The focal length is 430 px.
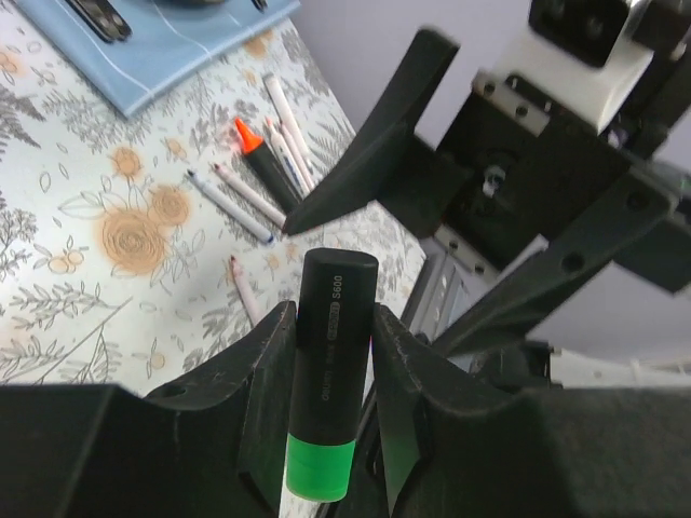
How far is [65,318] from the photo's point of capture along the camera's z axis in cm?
22.2

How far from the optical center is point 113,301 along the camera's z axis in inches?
9.65

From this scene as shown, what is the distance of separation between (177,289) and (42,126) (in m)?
0.12

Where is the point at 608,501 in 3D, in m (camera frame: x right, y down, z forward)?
(0.019, 0.016, 0.029)

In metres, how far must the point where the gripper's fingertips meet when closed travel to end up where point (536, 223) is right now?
0.12

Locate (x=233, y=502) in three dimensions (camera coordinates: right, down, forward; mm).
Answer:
(-16, 37, 65)

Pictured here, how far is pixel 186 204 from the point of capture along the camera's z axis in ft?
1.01

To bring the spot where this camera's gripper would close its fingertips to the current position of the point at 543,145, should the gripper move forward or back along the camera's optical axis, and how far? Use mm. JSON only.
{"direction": "forward", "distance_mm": 42}

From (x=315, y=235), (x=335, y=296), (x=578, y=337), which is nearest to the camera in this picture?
(x=335, y=296)

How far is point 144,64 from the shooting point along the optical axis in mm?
307

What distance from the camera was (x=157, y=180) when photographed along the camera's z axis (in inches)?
11.60

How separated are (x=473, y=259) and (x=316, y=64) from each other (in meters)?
0.44

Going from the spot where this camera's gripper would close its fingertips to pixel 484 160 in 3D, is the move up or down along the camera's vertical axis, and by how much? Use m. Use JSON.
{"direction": "up", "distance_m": 0.070}

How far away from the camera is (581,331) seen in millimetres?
652

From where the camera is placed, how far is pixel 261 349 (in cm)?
10.0

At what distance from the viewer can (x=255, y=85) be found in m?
0.42

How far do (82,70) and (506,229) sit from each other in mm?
279

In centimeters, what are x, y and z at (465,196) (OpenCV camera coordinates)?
(6.9, -3.6, 22.8)

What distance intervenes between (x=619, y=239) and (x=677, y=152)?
0.42 m

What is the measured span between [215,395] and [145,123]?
28.6 centimetres

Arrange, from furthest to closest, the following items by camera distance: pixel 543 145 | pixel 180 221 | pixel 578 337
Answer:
pixel 578 337, pixel 180 221, pixel 543 145

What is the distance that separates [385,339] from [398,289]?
417 mm

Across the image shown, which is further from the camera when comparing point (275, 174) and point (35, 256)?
point (275, 174)

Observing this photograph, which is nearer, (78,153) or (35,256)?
(35,256)

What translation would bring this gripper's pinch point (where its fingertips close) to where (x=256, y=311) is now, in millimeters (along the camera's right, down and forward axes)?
(-60, 19, 173)

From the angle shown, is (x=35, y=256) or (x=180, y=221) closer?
(x=35, y=256)

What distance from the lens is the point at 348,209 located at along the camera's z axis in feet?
0.77
